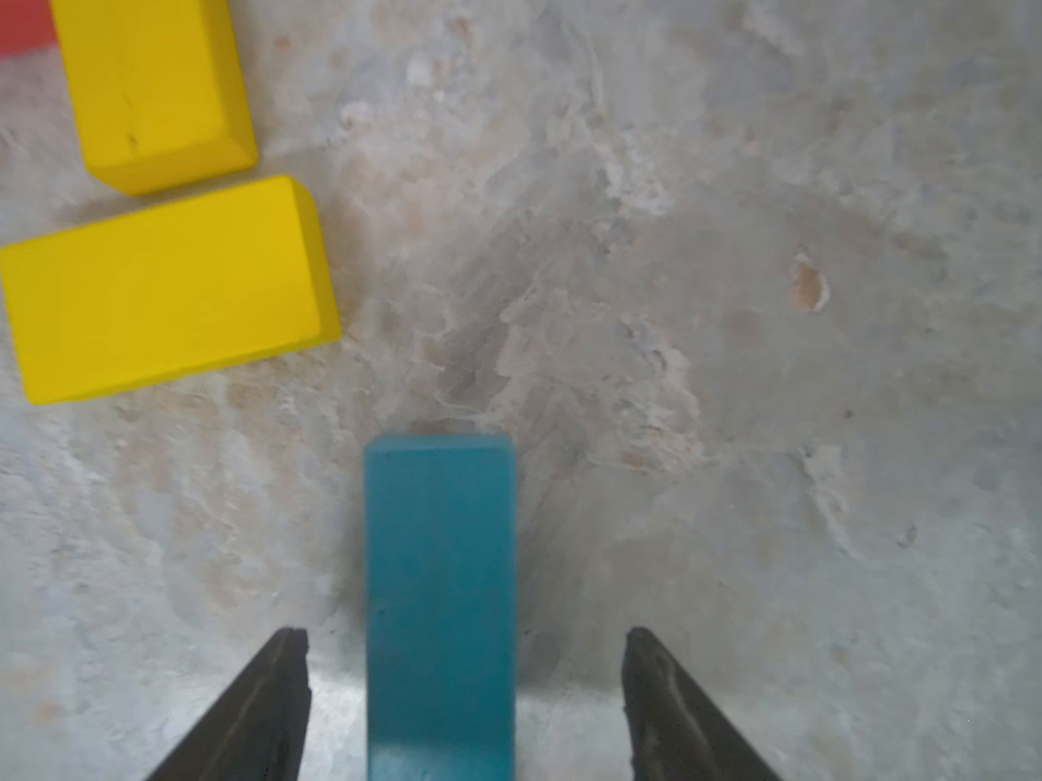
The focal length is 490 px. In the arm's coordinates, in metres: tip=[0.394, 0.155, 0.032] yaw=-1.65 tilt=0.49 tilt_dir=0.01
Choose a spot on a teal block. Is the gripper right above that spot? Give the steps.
Teal block: pixel (440, 588)
Going straight down, the gripper lands at: (462, 650)
Offset right in the image ~ -0.004 m
Offset up in the image ~ 0.011 m
Image right, in the arm's axes = (cos(yaw), sin(yaw)) = (cos(-1.65), sin(-1.65)) = (-0.079, -0.997)
Image up, in the arm's axes = (-sin(yaw), cos(yaw)) = (0.997, -0.079)
Move = offset right * image right + offset up * image up = -0.004 * (-0.079, -0.997) + 0.011 * (0.997, -0.079) = (0.011, 0.003) m
Target = tip + move = (0.394, 0.155) + (0.011, 0.003) = (0.405, 0.158) m
Distance to move = sqrt(0.011**2 + 0.003**2) = 0.011 m
Lined up (within 0.02 m)? 0.011 < 0.02, so yes
